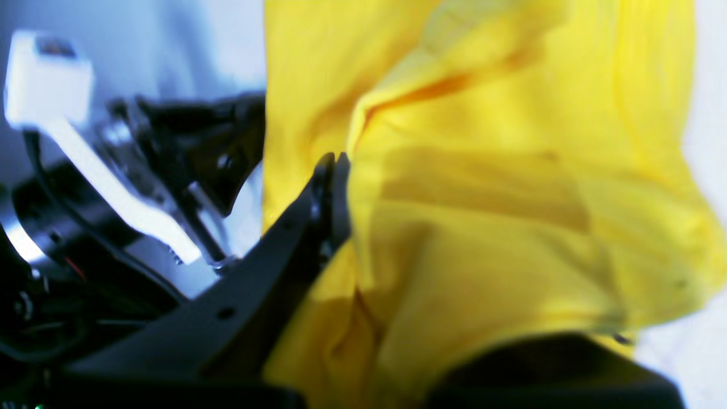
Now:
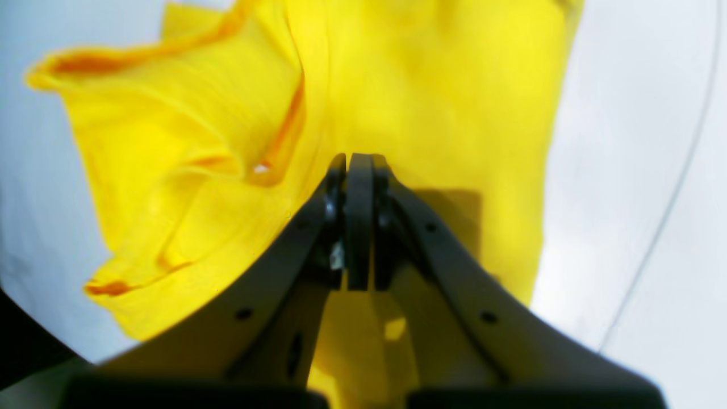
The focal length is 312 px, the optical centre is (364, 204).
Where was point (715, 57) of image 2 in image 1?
out of view
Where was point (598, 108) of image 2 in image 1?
[713, 43]
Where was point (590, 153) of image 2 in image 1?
[703, 91]
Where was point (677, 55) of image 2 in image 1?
out of view
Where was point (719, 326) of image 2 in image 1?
out of view
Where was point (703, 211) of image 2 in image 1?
out of view
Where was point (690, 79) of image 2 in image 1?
out of view
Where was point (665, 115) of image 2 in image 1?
out of view
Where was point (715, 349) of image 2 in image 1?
out of view
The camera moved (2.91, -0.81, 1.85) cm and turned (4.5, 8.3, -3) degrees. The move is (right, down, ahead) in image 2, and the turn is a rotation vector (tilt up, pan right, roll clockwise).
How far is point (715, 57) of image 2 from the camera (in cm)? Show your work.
Same point in image 1: out of view, so can't triangulate
Depth ≈ 12.7 cm
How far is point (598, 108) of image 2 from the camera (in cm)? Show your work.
Same point in image 1: (713, 43)
Lens distortion: too large to triangulate
Depth ≈ 14.0 cm
